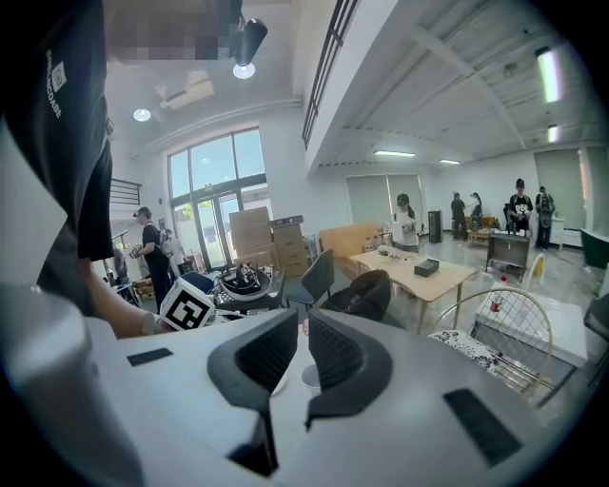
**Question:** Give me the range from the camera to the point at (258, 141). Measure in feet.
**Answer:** 12.8ft.

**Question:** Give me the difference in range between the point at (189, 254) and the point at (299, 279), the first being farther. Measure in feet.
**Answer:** 4.3ft.

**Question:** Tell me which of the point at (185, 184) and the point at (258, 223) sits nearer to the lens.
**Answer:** The point at (258, 223).

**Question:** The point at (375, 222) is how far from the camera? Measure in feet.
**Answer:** 14.7ft.

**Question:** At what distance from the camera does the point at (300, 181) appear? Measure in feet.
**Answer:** 13.3ft.

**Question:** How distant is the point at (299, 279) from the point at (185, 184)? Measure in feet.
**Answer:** 15.8ft.

